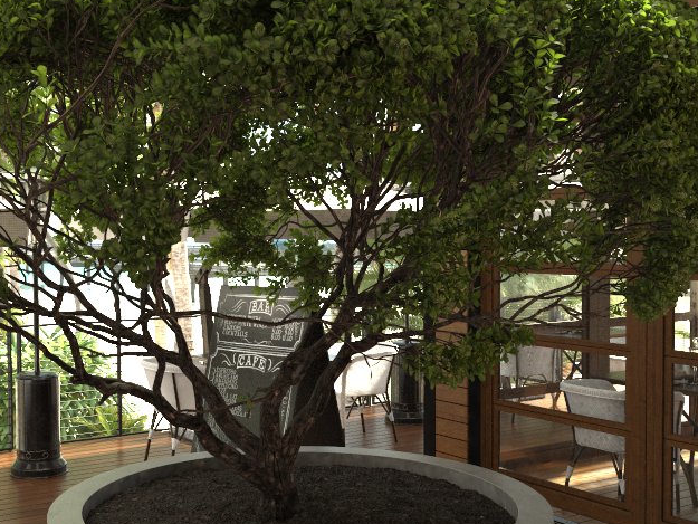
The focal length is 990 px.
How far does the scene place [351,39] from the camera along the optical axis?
1.81m

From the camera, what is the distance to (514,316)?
3245 mm

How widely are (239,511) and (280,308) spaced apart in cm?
274

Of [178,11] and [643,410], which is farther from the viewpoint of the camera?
[643,410]

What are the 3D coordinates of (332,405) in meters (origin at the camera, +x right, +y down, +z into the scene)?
(-0.10, 0.85, 5.90)

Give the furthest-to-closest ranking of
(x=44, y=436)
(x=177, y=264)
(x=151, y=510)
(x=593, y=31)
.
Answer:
(x=177, y=264)
(x=44, y=436)
(x=151, y=510)
(x=593, y=31)

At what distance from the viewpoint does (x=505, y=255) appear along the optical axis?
2.06 m

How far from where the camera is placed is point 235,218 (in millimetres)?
4179

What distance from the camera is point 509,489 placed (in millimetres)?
3400

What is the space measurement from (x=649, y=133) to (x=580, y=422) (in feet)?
13.4

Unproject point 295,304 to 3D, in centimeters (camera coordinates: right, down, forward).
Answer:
(-22, 17, 406)

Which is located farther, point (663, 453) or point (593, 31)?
point (663, 453)

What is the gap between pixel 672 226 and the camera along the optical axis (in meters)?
2.33

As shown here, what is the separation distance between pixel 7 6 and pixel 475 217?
1.03 metres

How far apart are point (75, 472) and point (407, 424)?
3050mm

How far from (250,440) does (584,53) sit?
154 centimetres

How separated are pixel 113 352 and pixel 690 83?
29.6m

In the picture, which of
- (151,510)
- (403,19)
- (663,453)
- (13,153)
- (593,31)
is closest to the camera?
(403,19)

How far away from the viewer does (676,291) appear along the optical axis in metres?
2.42

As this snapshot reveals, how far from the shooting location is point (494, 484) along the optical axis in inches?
137

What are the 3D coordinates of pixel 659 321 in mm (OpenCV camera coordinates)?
(1671, 321, 5484)

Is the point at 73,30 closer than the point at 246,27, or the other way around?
the point at 246,27

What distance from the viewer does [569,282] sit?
237 inches
